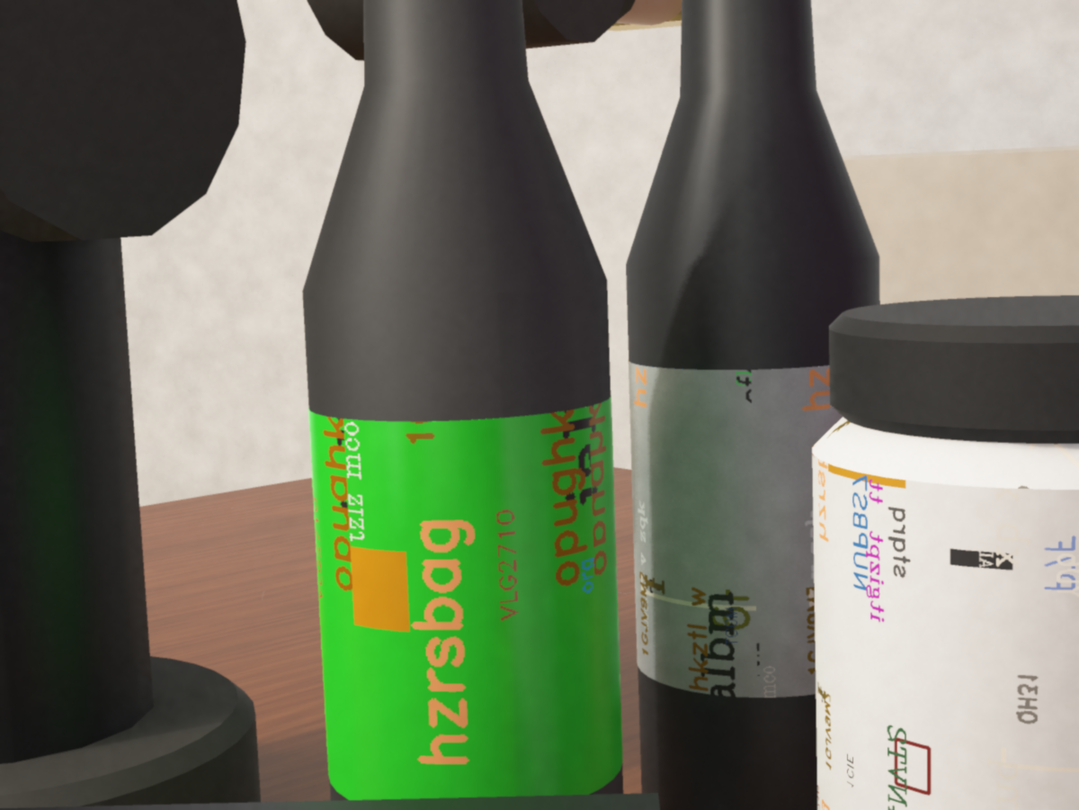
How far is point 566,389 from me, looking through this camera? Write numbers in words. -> Thirty centimetres.
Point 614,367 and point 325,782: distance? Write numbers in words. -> Two hundred eleven centimetres.
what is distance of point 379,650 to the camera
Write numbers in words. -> Thirty centimetres.
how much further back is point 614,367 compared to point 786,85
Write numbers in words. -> Two hundred seventeen centimetres.
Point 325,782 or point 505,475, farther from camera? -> Point 325,782.
